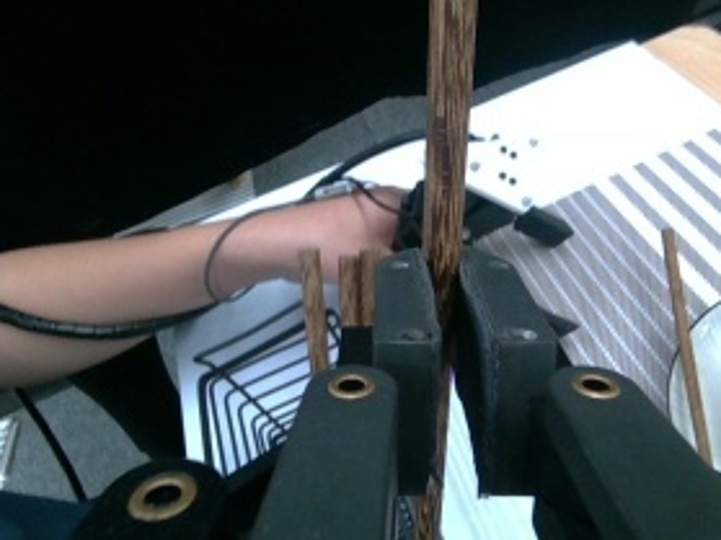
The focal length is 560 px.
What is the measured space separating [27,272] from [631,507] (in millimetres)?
419

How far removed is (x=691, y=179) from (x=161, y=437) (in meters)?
0.560

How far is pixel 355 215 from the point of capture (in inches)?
14.54

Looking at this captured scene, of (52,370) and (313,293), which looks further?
(52,370)

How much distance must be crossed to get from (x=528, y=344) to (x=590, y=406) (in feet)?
0.036

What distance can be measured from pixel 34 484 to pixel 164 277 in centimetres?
109.5

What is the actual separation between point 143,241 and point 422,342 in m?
0.352

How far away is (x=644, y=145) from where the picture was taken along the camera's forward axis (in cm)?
45.5

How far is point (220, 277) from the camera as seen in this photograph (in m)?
0.382

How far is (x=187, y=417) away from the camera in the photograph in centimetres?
42.9

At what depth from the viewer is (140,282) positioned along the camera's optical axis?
0.385 metres

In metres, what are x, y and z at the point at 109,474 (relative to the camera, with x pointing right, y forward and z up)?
(-0.518, 1.199, -0.424)

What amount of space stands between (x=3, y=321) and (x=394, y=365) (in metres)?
0.381

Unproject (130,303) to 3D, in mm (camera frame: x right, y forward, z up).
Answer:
(-154, 389, -23)

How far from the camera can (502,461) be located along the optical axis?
76mm

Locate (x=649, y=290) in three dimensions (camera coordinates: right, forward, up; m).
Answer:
(0.201, 0.378, -0.014)

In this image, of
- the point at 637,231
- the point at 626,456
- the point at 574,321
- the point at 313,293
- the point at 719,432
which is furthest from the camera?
the point at 637,231

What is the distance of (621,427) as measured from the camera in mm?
60

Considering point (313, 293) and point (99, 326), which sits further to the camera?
point (99, 326)

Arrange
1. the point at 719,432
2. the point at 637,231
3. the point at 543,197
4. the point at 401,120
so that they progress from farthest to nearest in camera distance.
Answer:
the point at 401,120 > the point at 543,197 > the point at 637,231 > the point at 719,432

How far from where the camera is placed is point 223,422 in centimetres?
41.5

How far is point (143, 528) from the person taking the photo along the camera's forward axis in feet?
0.176

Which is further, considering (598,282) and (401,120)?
(401,120)
